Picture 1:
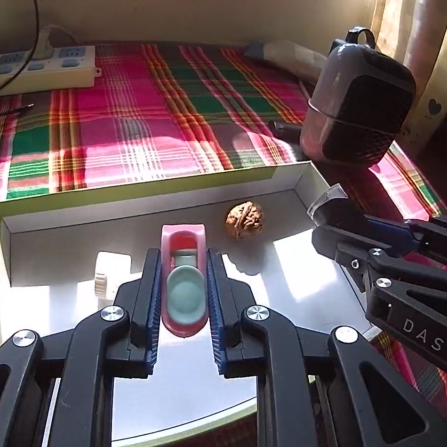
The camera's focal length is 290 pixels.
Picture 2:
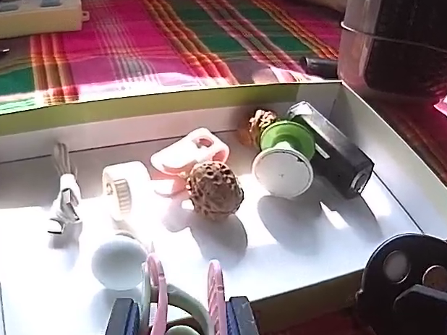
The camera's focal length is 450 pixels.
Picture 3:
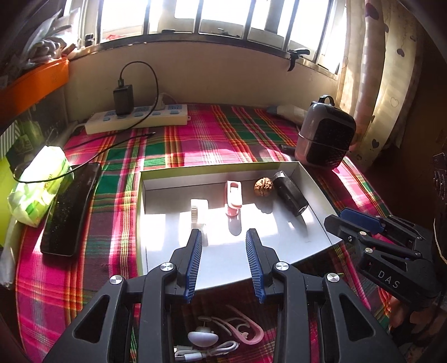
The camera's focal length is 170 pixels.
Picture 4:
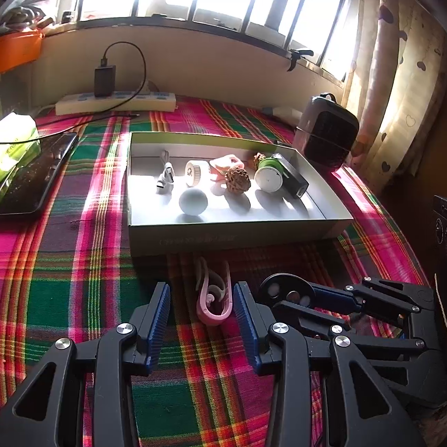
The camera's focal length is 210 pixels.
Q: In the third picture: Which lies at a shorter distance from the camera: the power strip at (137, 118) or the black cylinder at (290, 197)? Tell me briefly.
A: It's the black cylinder.
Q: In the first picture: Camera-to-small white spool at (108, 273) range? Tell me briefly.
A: That's 14.5 cm.
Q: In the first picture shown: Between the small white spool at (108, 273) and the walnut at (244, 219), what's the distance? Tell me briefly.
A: I get 9.6 cm.
